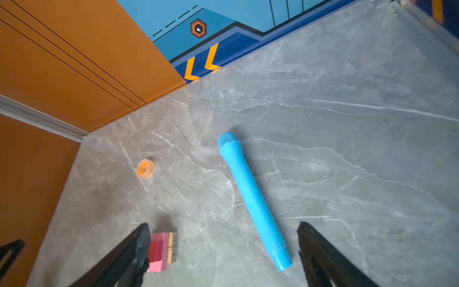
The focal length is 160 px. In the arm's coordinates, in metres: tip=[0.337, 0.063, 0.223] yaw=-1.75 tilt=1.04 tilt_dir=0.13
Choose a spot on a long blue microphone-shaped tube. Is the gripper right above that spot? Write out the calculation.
Long blue microphone-shaped tube: at (250, 196)
Going straight down, the gripper lands at: (280, 231)
Gap right in the image ≈ -0.039 m
Gap up in the image ≈ 0.049 m
Image right, in the arm's axes = (cos(yaw), sin(yaw)) = (cos(-1.75), sin(-1.75)) = (-0.178, -0.984)
Image up, in the arm's axes = (-sin(yaw), cos(yaw)) = (0.984, -0.178)
Move = gap right × image right + gap up × image up = -0.039 × (-0.178, -0.984) + 0.049 × (0.984, -0.178) = (0.055, 0.030) m
New position = tip + move = (0.337, 0.063) + (0.055, 0.030) = (0.392, 0.093) m
Length of the move = √(0.055² + 0.030²) = 0.063 m
Lined up (within 0.02 m)? 0.063 ≥ 0.02, so no
